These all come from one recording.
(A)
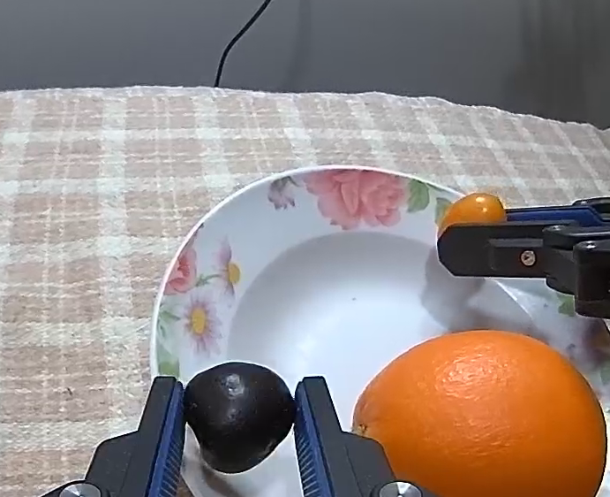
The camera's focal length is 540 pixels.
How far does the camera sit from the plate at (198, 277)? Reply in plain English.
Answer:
171 mm, roughly.
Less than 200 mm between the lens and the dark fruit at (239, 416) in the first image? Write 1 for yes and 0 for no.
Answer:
1
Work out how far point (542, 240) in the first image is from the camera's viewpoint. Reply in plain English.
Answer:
The depth is 166 mm.
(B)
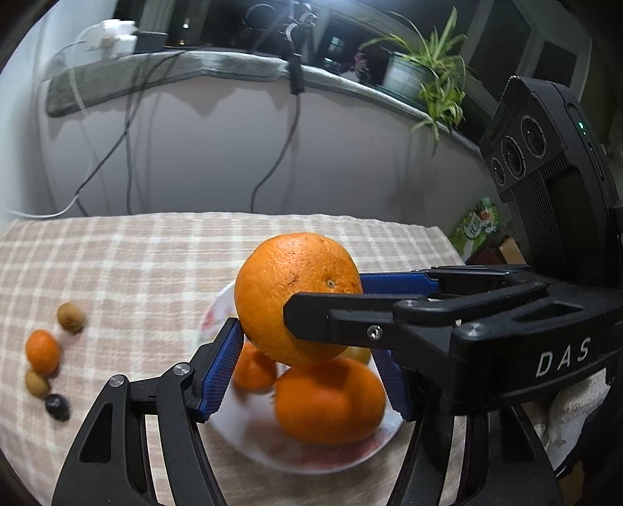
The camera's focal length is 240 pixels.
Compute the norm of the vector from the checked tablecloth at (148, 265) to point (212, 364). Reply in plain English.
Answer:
I get 182 mm.
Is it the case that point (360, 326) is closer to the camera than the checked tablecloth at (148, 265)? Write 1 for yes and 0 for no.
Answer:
1
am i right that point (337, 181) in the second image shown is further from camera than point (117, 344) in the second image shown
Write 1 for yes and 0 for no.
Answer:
1
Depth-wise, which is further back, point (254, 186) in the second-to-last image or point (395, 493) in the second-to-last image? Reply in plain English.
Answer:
I'd go with point (254, 186) in the second-to-last image.
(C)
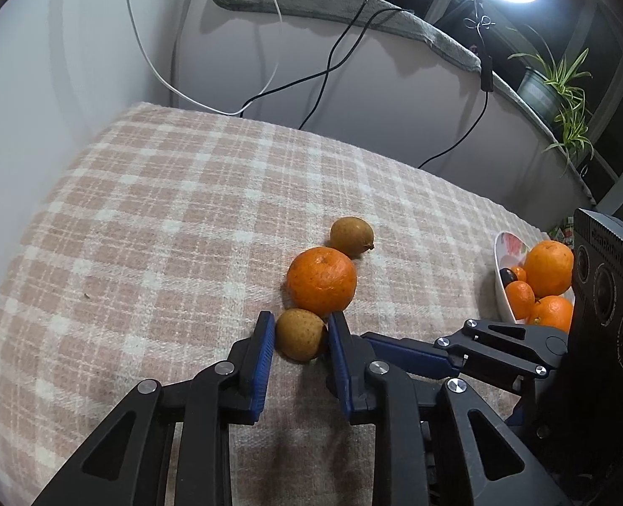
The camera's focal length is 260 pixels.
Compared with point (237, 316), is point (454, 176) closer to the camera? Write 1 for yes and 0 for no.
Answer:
0
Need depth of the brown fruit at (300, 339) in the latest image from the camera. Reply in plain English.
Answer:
The camera is 117 mm from the brown fruit at (300, 339) in the latest image.
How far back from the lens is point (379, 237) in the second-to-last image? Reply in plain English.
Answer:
That's 359 mm.
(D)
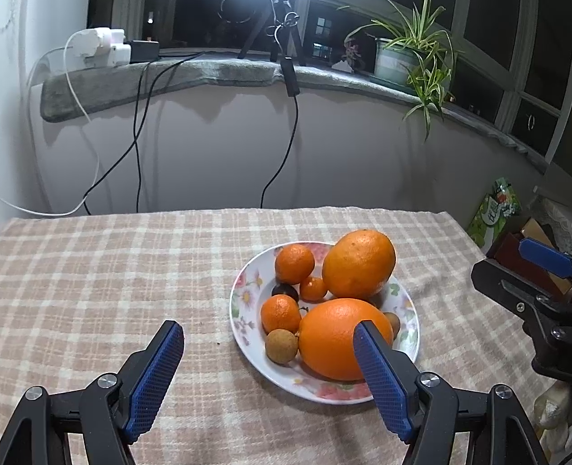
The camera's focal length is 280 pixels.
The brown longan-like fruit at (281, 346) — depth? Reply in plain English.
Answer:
Estimated at 190 mm.
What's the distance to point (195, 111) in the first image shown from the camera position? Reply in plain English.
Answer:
It's roughly 285 mm from the lens.
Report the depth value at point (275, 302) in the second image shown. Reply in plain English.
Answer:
Roughly 99 mm from the viewpoint.
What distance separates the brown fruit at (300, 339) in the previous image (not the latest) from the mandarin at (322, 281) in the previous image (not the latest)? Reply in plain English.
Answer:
Estimated: 30 mm.
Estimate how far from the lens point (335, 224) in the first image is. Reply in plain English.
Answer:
It's about 218 mm away.
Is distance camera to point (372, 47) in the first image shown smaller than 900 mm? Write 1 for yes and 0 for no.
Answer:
1
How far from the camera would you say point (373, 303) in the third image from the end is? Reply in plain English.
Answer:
Close to 76 mm.
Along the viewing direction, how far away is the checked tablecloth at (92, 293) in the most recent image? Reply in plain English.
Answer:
Maybe 232 mm.
